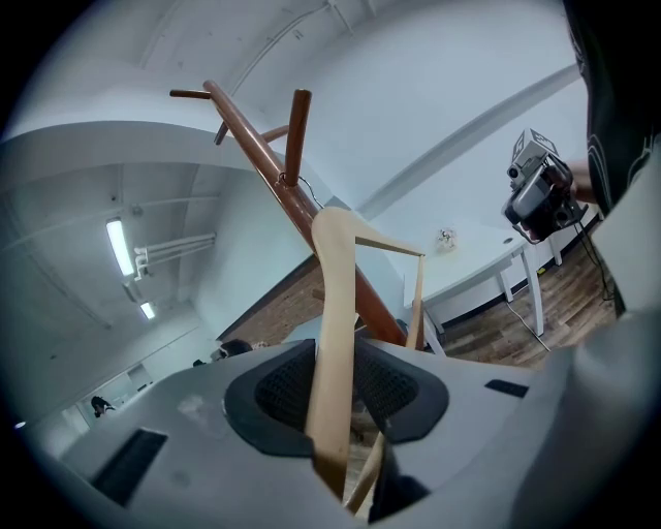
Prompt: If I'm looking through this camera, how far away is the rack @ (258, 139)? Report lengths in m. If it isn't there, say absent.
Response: 0.17

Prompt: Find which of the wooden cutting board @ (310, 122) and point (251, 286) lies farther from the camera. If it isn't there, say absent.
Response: absent

